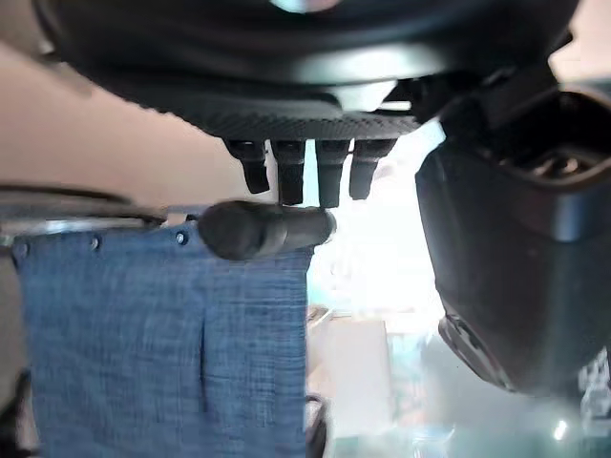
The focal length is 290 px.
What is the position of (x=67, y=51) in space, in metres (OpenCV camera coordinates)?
(-0.040, -0.030, 0.045)

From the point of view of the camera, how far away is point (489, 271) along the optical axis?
0.199 ft

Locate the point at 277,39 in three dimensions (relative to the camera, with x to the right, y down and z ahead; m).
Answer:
(-0.006, -0.030, 0.044)

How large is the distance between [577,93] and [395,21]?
32mm

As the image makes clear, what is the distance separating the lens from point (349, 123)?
2.74 inches

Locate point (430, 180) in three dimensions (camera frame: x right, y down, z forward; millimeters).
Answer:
(25, -13, 65)

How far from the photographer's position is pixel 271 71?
0.049 m

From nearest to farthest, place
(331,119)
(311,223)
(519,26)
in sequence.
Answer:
1. (519,26)
2. (331,119)
3. (311,223)

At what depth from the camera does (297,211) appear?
0.526ft

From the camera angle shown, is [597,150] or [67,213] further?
[67,213]

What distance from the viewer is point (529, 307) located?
56 millimetres

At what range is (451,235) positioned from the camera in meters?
0.066

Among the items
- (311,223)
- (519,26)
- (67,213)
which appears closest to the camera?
(519,26)

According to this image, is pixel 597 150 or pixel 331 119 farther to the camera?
pixel 331 119

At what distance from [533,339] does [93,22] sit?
3.77 inches

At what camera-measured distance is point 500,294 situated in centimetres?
6.1

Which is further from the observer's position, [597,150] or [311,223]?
[311,223]

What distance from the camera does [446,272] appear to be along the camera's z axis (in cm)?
7.4

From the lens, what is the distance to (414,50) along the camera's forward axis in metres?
0.044

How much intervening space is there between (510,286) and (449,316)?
1.16 inches

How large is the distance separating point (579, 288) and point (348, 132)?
5.8 centimetres
